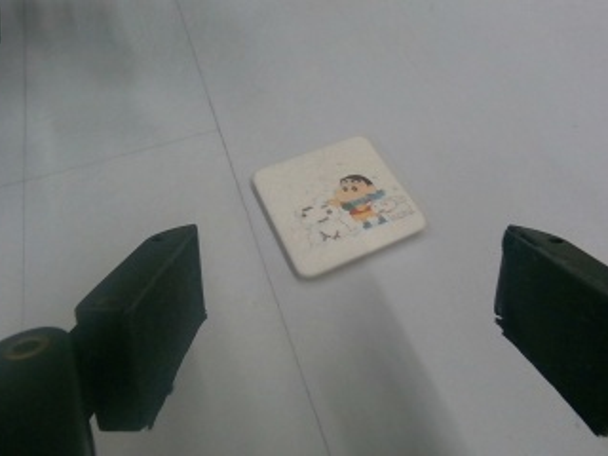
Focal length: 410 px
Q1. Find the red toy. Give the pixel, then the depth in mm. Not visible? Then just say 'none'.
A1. none

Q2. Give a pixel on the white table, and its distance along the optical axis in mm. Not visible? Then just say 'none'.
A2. (529, 105), 207 millimeters

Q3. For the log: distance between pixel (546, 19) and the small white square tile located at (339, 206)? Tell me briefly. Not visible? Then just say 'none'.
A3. Approximately 192 millimeters.

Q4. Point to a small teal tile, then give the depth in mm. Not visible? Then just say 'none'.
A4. none

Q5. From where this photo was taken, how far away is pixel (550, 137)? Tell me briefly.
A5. That's 195 millimeters.

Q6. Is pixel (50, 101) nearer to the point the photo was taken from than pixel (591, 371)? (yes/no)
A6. No.

